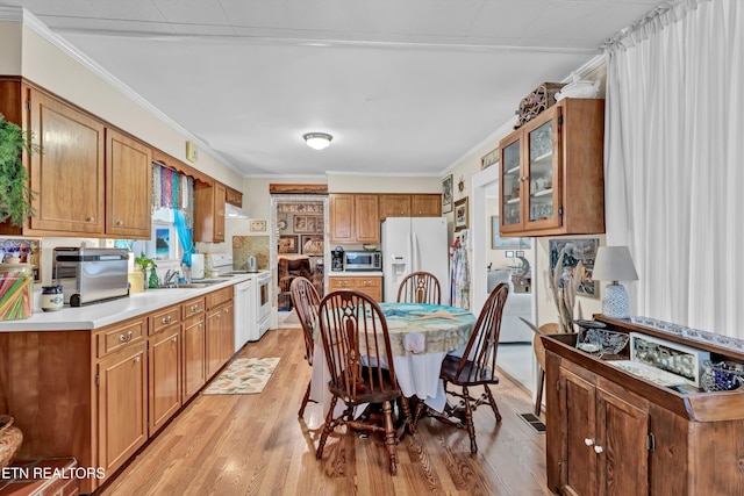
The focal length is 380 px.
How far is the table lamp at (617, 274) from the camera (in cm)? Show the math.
Endpoints: (616, 246), (616, 318)
Actual size ≈ 36.2 cm
Apparent size = 318 - 246 = 72 px
Distance = focal length · actual size / apparent size = 380 · 36.2 / 72 = 191.1 cm
